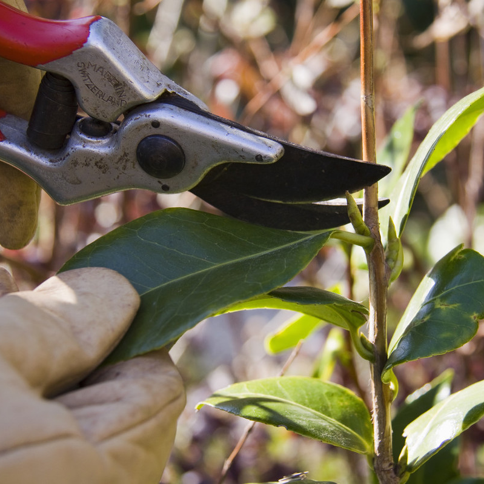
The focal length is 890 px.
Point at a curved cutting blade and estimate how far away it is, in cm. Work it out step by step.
Position in the image: (288, 170)
Edge pixels: (162, 100), (373, 183)
Size in the image = √((373 − 162)² + (183 − 100)²) = 227 px
True size ≈ 8.4 cm
Depth = focal length × true size / size in the image = 890 × 8.4 / 227 = 32.9 cm
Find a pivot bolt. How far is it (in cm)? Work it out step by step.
Position in the image: (160, 156)
Edge pixels: (138, 145), (183, 168)
Size in the image = √((183 − 138)² + (168 − 145)²) = 51 px
True size ≈ 1.8 cm
Depth = focal length × true size / size in the image = 890 × 1.8 / 51 = 31.4 cm
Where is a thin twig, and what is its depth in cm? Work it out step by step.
Position in the image: (253, 423)
Edge pixels: (217, 483), (301, 341)
Size in the image = √((301 − 217)² + (483 − 341)²) = 165 px
True size ≈ 7.2 cm
Depth = focal length × true size / size in the image = 890 × 7.2 / 165 = 38.8 cm
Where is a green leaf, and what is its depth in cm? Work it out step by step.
Position in the image: (194, 269)
Edge pixels: (60, 269), (329, 237)
Size in the image = √((329 − 60)² + (269 − 237)²) = 271 px
True size ≈ 9.4 cm
Depth = focal length × true size / size in the image = 890 × 9.4 / 271 = 30.9 cm
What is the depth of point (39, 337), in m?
0.27
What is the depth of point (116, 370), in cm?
28.4
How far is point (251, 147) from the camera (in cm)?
32.3
